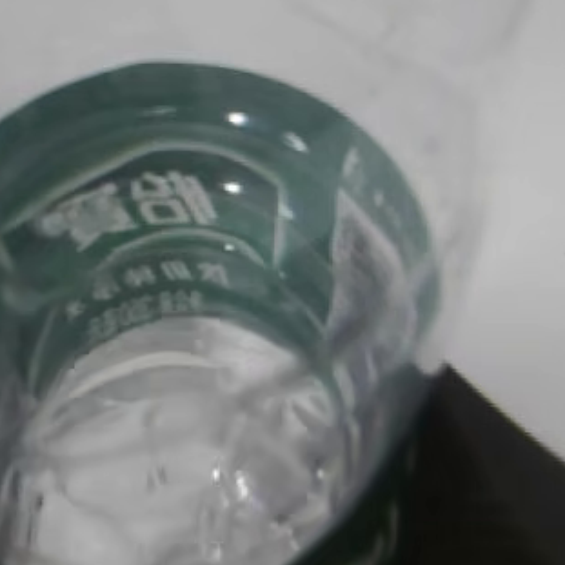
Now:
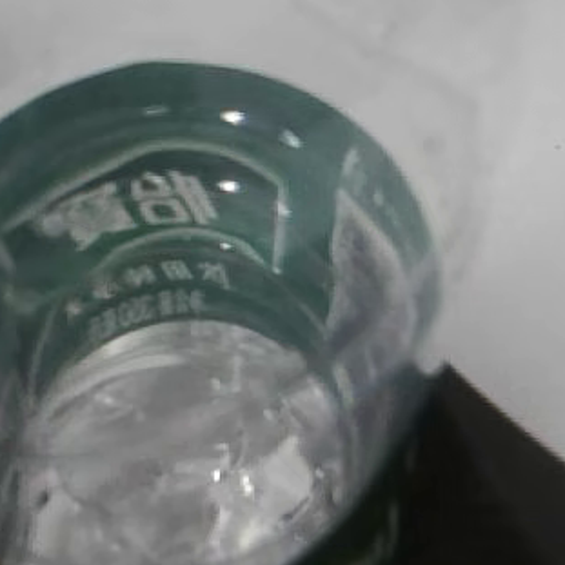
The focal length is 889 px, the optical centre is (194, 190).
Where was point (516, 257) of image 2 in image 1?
[508, 374]
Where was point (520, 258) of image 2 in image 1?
[511, 376]
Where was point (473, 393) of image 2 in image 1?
on the gripper
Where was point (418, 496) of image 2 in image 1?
on the gripper
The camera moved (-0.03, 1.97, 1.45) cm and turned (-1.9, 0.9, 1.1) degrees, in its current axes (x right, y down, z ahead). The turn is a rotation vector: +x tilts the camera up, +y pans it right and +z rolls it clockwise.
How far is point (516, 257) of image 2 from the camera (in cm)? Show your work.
In image 1: (508, 374)
Lens distortion: small
With the camera's turn undone = (508, 374) rotated by (1.9, -0.9, -1.1) degrees = (494, 337)
Parallax in y = 337 - 257 = 80 px
Pixels from centre = 337 - 190 = 147 px
Depth = (focal length * move down - pixels from centre * move ahead) / parallax = (889 * 1.97 - 147 * 1.45) / 80 = (1751.33 - 213.15) / 80 = 1538.18 / 80 = 19.2 cm
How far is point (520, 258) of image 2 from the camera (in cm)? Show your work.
In image 1: (511, 376)
Lens distortion: small
With the camera's turn undone = (511, 376) rotated by (1.9, -0.9, -1.1) degrees = (497, 339)
Parallax in y = 339 - 258 = 81 px
Pixels from centre = 339 - 190 = 149 px
Depth = (focal length * move down - pixels from centre * move ahead) / parallax = (889 * 1.97 - 149 * 1.45) / 81 = (1751.33 - 216.05) / 81 = 1535.28 / 81 = 19.0 cm
